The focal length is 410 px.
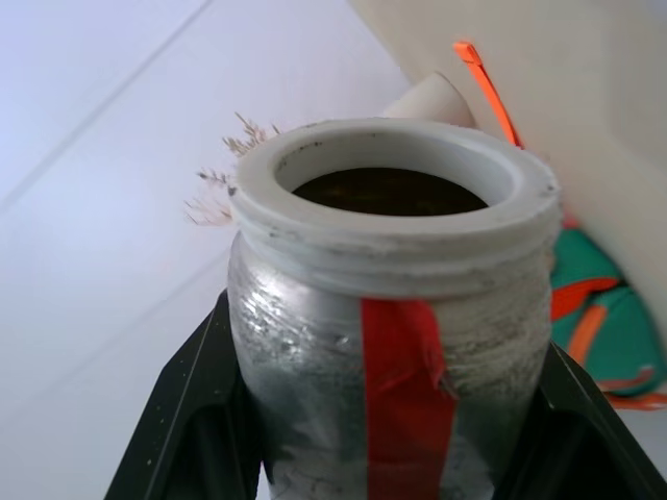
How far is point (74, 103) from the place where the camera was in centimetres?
54.2

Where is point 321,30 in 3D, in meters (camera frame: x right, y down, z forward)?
(-0.012, -0.267, 0.499)

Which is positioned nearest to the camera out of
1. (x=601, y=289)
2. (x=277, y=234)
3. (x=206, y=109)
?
(x=277, y=234)

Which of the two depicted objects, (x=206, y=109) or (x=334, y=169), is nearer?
(x=334, y=169)

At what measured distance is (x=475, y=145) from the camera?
6.4cm

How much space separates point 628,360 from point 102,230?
2.108 feet

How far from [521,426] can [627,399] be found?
44.7 cm

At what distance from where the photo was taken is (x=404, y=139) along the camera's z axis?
6.8cm

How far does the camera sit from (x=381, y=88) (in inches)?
19.90

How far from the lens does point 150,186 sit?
0.56 metres

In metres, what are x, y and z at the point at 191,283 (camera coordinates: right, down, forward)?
(-0.203, 0.049, 0.596)

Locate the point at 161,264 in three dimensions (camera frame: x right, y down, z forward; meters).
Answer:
(-0.245, 0.020, 0.592)

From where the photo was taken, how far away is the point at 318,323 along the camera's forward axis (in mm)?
54

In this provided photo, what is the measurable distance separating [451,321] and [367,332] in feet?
0.04

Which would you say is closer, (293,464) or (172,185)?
(293,464)

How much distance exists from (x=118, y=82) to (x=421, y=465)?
0.61m

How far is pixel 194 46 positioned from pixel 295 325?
0.56 m

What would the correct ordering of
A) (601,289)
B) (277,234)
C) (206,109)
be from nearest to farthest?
(277,234) < (601,289) < (206,109)

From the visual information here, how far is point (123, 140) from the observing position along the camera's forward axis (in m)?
0.55

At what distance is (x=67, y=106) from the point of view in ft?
1.78

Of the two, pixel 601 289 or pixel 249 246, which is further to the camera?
pixel 601 289

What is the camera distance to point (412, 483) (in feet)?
0.20

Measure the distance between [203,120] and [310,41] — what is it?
16.8cm
